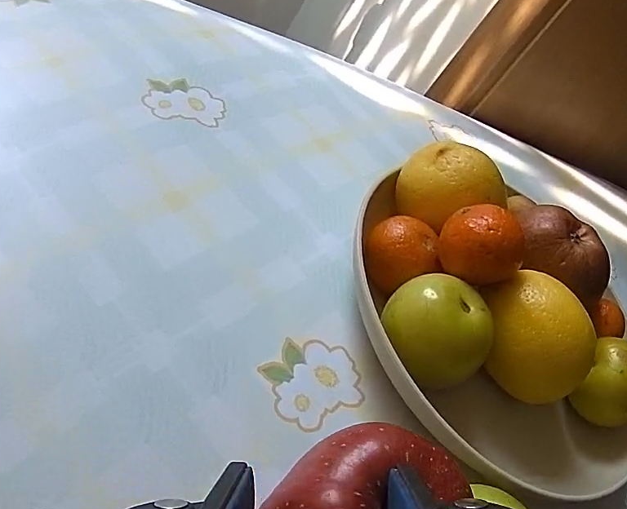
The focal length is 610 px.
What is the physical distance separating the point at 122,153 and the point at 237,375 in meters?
0.118

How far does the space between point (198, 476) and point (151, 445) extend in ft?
0.063

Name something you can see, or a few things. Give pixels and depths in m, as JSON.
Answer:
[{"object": "worktop", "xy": [2, 190], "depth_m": 0.226}]

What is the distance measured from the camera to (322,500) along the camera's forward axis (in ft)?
0.469

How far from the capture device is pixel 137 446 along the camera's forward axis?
0.190 metres

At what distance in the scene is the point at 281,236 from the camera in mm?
282

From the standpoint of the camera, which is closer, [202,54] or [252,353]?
[252,353]

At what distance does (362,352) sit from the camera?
0.261 meters

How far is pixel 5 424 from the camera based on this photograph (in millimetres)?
173

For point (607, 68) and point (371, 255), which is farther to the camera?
point (607, 68)

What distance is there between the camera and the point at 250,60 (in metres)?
0.367

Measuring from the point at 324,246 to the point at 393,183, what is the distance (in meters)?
0.048

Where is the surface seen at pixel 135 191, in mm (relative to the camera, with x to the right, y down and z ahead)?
(-77, -29, 258)

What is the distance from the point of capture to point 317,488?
146 mm

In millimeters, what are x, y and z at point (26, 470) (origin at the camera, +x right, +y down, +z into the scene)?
(-91, 65, 167)

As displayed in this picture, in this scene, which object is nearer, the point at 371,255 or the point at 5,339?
the point at 5,339

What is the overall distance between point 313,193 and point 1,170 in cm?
15.2

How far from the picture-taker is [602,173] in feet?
1.884
